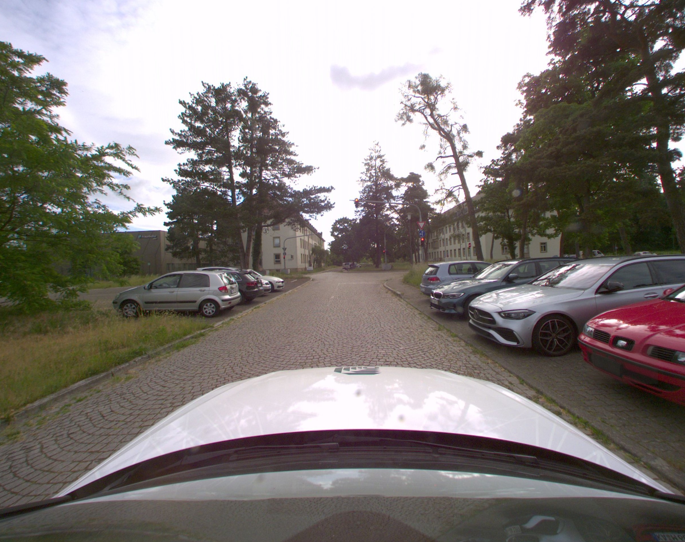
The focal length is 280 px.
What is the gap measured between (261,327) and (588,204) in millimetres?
11722

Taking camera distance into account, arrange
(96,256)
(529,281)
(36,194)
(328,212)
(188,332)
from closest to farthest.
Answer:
(529,281) → (188,332) → (36,194) → (96,256) → (328,212)

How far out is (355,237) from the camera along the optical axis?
53.1 m

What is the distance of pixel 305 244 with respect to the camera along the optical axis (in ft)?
229

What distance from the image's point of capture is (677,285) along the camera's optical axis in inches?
136

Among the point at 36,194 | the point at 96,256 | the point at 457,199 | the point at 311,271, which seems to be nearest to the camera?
the point at 36,194

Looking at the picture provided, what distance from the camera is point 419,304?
32.5 feet

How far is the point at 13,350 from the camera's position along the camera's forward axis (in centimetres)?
599

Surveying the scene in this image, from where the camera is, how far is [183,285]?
913 cm

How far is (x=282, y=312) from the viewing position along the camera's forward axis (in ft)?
31.0

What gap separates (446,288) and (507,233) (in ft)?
93.0

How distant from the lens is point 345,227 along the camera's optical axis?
216 ft

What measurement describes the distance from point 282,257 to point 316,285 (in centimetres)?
3779

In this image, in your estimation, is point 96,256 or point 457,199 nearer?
point 96,256

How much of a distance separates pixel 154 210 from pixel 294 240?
154 feet

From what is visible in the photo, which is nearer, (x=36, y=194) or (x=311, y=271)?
(x=36, y=194)

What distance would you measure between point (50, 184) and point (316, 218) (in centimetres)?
2272

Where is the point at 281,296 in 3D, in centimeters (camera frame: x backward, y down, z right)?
(-1541, 139, -332)

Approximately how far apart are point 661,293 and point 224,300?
32.4ft

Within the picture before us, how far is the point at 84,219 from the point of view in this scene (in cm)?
865

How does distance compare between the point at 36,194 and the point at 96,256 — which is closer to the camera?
the point at 36,194

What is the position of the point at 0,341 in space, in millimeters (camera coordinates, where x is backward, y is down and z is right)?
(-6578, 1559, -7701)

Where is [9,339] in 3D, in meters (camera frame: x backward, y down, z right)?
(-6.69, 1.53, -7.64)
